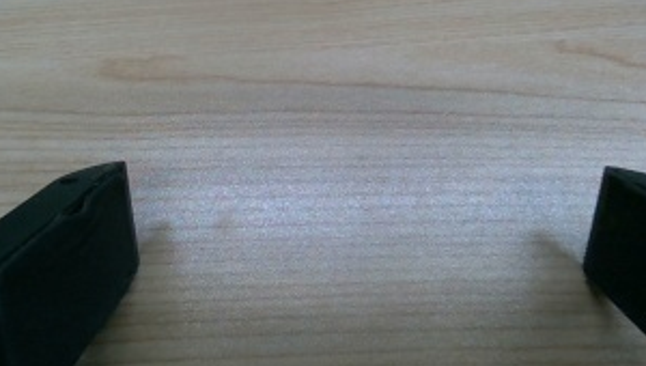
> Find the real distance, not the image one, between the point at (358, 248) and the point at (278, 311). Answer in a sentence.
The real-world distance between the point at (358, 248) and the point at (278, 311) is approximately 2.0 cm.
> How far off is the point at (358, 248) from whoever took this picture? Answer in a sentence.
The distance between the lens and the point at (358, 248) is 9.8 cm.
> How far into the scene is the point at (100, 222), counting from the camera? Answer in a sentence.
Seen from the camera, the point at (100, 222) lies at a depth of 7.3 cm.
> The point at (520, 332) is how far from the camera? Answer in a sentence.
The point at (520, 332) sits 9.2 cm from the camera.
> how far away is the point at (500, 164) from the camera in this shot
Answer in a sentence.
The distance from the camera to the point at (500, 164) comes out to 10.6 cm.
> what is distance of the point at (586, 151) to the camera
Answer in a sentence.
The distance from the camera to the point at (586, 151) is 10.8 cm.
